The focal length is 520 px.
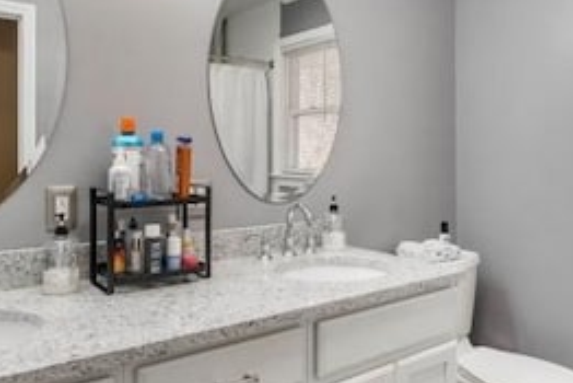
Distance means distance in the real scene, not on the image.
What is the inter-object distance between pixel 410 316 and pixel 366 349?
0.20m

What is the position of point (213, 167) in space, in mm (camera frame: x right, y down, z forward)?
(-265, -91, 1821)

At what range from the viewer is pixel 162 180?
159 cm

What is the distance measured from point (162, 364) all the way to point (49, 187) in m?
0.68

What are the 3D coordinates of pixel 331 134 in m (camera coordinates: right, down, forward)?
(0.18, -0.24, 2.15)

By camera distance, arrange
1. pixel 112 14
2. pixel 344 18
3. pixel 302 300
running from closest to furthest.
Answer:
1. pixel 302 300
2. pixel 112 14
3. pixel 344 18

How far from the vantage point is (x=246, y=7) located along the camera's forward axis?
1.87m

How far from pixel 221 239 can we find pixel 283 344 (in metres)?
0.63

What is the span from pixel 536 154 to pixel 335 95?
94 centimetres

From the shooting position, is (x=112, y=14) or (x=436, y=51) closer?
(x=112, y=14)

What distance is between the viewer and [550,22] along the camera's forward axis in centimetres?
226

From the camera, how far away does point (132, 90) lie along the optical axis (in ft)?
5.29

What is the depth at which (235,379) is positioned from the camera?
1.19 meters

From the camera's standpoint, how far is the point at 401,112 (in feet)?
7.92

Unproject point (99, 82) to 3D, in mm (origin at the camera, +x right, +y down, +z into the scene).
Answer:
(-577, -339, 1547)

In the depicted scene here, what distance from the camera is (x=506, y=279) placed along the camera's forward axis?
248 cm

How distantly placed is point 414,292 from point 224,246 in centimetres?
66

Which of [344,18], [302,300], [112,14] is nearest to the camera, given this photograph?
[302,300]

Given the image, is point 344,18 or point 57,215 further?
point 344,18

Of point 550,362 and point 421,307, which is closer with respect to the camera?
point 421,307

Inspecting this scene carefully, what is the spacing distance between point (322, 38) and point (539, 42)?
3.22 feet

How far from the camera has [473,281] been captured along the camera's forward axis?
2372 millimetres

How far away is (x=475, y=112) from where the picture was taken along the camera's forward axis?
8.41 feet
